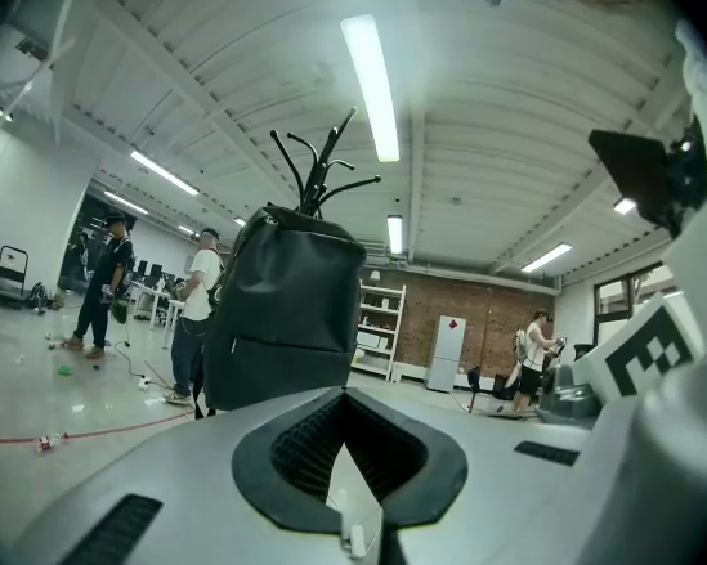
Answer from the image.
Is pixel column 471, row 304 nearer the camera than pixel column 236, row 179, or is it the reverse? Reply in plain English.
From the camera's viewpoint, the closer of pixel column 471, row 304 and pixel column 236, row 179 is pixel column 236, row 179.
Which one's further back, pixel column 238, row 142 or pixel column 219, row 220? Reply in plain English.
Comparing how far pixel column 238, row 142 and pixel column 219, row 220 are from the camera, the farther is pixel column 219, row 220.
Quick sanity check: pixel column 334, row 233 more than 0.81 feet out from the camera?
Yes
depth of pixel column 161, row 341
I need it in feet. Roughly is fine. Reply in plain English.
Along the camera's viewing axis, pixel column 161, row 341 is 7 feet out.
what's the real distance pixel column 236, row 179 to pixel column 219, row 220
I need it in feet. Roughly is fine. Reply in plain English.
The direct distance between pixel column 236, row 179 and pixel column 219, row 220 works out to 5 feet.
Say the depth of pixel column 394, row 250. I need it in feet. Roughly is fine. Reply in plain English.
The range from the camera to pixel column 394, row 250 is 11 feet.
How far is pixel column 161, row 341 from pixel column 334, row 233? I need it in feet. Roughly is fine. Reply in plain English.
The straight-line distance between pixel column 161, row 341 and pixel column 334, row 233 is 12 feet.
